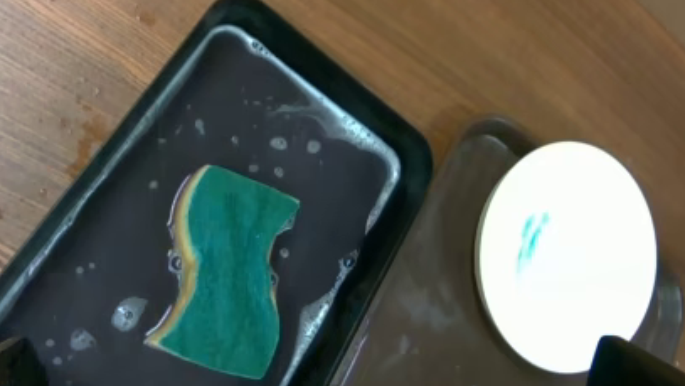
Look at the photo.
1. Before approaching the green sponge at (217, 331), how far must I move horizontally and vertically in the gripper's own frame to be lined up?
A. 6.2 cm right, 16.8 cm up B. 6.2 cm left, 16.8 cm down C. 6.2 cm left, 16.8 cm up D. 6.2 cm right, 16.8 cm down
B
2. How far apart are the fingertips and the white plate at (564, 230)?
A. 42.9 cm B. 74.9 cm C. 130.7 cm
A
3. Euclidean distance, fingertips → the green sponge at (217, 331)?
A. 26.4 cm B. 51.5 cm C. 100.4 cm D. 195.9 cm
A
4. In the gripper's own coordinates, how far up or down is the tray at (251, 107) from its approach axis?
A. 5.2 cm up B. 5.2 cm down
B
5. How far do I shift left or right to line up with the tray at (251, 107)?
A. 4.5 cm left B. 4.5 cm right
A
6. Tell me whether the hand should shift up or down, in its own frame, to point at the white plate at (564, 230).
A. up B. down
B
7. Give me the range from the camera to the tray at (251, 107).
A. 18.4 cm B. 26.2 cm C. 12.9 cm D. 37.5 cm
D
